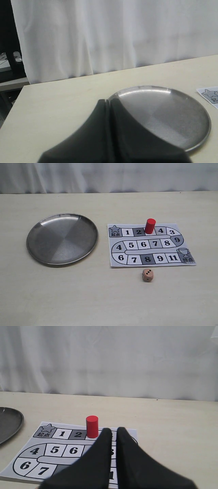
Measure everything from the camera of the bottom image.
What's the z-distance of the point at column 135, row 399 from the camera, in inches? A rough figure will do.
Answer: 28 in
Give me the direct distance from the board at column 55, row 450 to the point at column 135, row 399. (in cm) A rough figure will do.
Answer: 40 cm
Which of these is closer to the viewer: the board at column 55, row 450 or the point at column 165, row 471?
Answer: the point at column 165, row 471
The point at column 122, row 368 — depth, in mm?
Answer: 672 mm
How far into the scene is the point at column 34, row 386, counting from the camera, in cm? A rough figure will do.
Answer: 74 cm
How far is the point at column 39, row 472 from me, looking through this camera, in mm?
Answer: 361 mm
